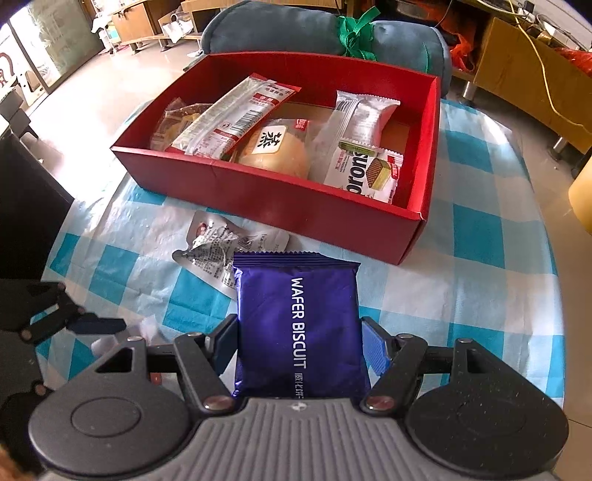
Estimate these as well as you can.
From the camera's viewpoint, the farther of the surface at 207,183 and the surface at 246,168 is the surface at 207,183.
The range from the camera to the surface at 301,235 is 22.3cm.
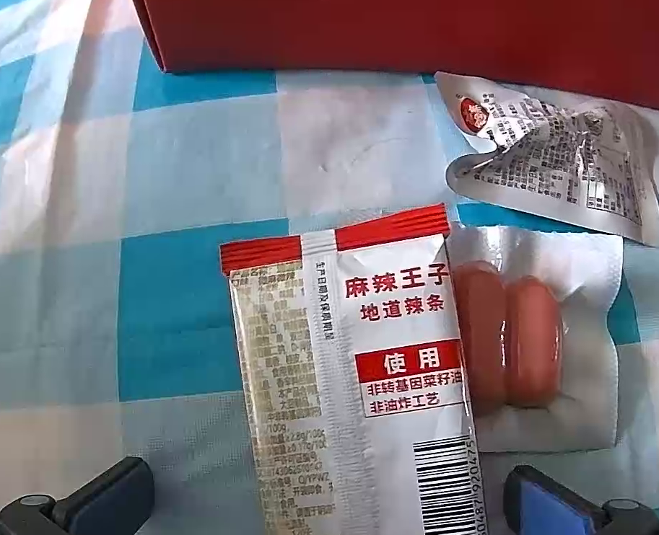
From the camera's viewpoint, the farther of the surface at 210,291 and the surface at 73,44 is the surface at 73,44.
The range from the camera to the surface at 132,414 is 14.6cm.
